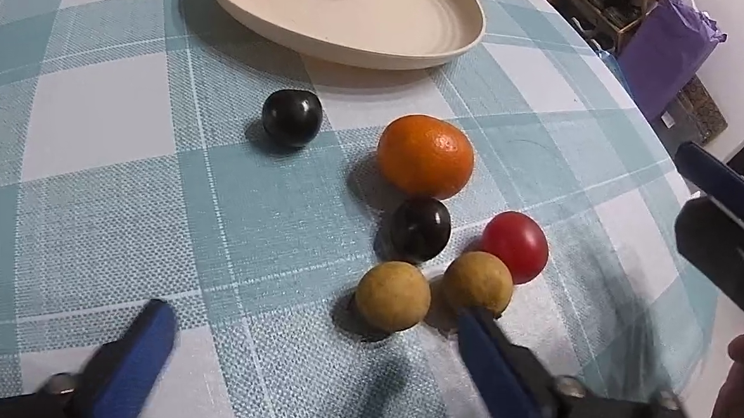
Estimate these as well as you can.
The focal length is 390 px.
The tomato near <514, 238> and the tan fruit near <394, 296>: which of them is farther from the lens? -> the tomato
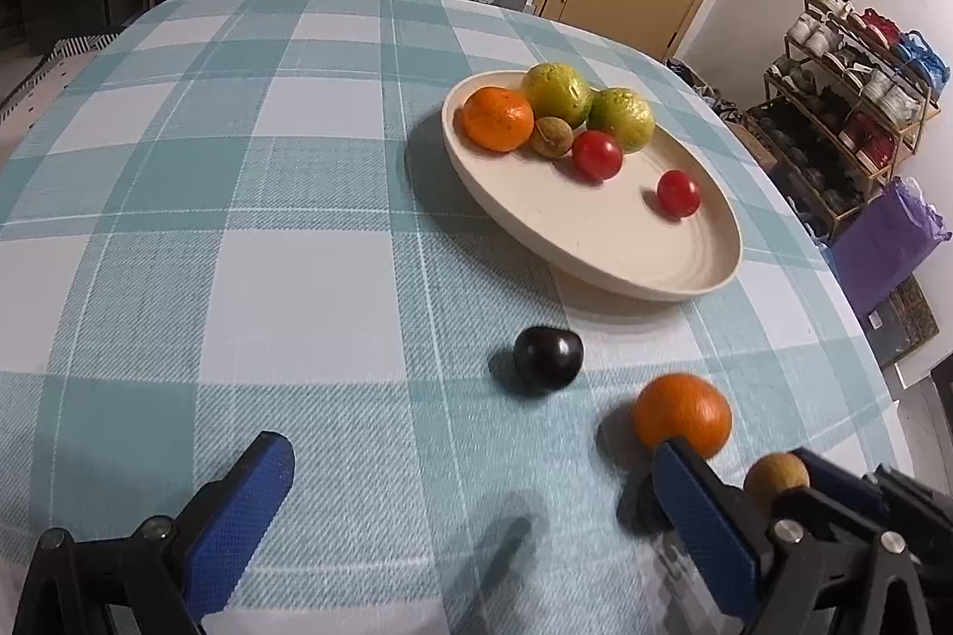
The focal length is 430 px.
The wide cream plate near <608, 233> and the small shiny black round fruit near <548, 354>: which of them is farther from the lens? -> the wide cream plate
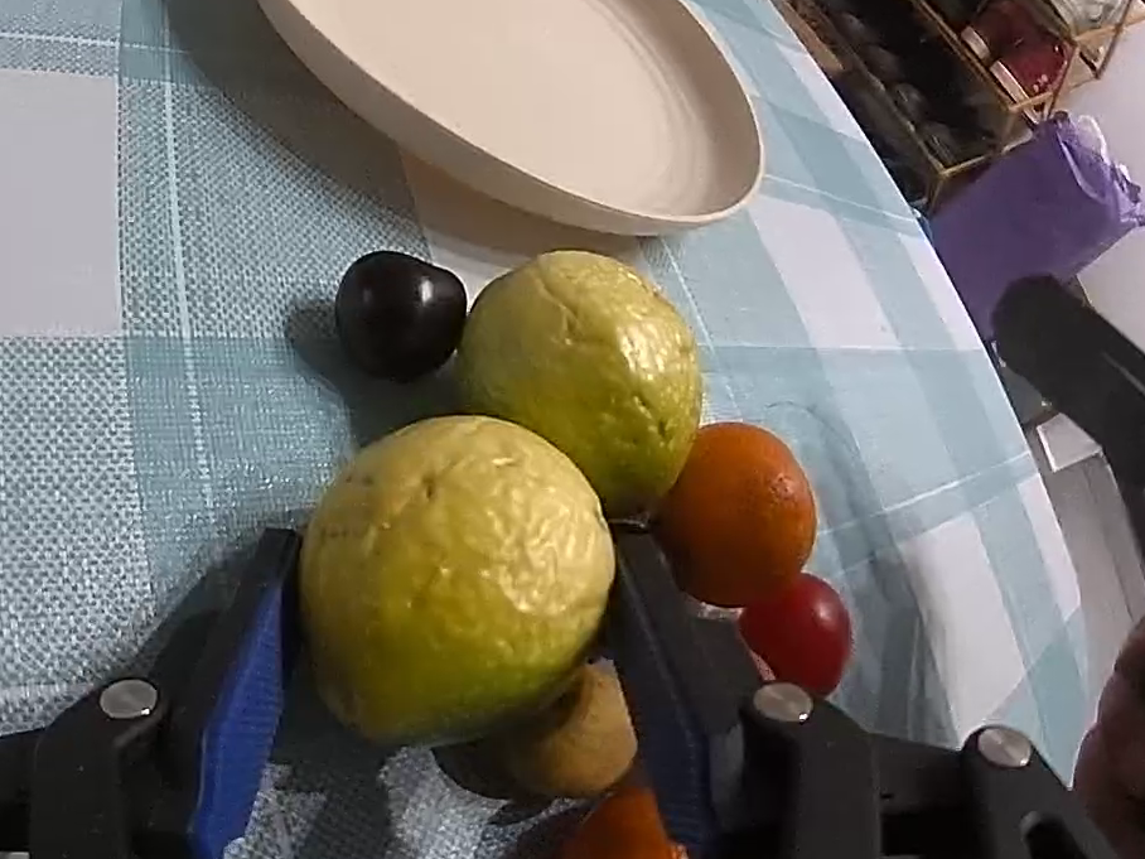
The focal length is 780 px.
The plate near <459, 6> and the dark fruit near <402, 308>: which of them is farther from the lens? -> the plate
